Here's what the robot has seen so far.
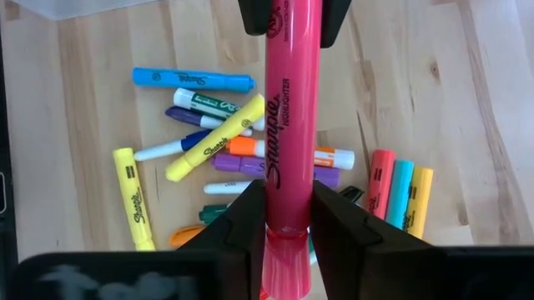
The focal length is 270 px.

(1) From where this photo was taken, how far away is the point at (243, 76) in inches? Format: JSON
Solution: {"answer_in": 10}
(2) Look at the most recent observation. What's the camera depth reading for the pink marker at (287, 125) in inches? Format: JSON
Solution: {"answer_in": 3}
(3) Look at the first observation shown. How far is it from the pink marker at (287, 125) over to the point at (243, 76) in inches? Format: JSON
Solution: {"answer_in": 7}
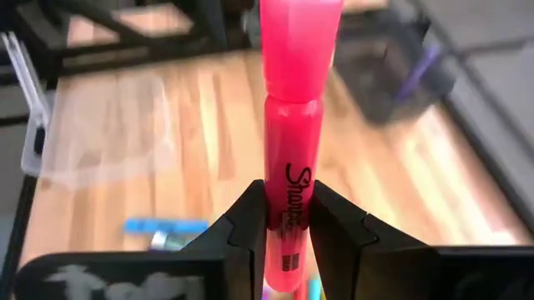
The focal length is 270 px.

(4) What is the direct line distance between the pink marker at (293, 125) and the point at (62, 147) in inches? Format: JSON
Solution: {"answer_in": 21}
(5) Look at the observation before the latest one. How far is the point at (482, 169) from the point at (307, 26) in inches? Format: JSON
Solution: {"answer_in": 11}
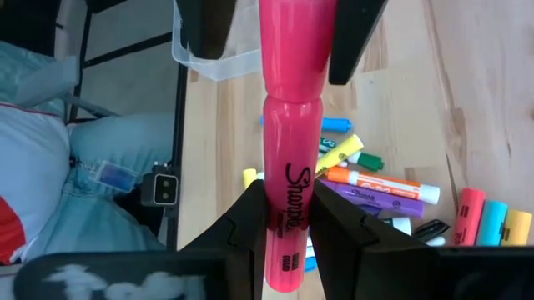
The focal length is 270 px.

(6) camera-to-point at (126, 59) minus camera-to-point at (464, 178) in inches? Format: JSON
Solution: {"answer_in": 62}
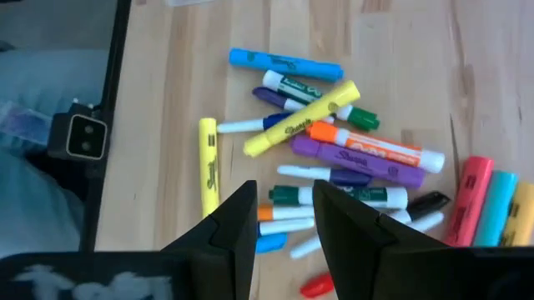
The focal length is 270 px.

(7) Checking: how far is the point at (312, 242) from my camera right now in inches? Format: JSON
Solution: {"answer_in": 10}
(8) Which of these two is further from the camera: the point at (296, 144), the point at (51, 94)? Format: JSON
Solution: {"answer": "point at (51, 94)"}
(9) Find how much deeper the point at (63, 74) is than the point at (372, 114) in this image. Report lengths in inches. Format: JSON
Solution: {"answer_in": 11}
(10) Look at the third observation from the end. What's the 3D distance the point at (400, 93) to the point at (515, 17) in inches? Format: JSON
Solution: {"answer_in": 82}
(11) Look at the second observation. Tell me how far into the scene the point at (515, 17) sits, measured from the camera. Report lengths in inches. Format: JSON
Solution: {"answer_in": 71}
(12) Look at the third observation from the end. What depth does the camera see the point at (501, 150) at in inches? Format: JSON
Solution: {"answer_in": 18}
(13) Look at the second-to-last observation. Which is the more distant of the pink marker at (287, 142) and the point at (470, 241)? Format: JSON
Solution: {"answer": "point at (470, 241)"}
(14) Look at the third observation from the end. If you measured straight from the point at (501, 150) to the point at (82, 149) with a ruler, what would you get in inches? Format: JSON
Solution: {"answer_in": 28}
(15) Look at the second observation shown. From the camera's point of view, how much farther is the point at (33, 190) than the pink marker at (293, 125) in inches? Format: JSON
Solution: {"answer_in": 14}
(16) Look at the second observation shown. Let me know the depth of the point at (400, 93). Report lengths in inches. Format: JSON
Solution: {"answer_in": 20}
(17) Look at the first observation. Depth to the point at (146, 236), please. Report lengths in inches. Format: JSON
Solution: {"answer_in": 10}
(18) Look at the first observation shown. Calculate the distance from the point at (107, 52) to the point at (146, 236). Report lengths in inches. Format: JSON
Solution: {"answer_in": 8}
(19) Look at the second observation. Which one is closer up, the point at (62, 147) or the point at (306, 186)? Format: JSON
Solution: {"answer": "point at (306, 186)"}
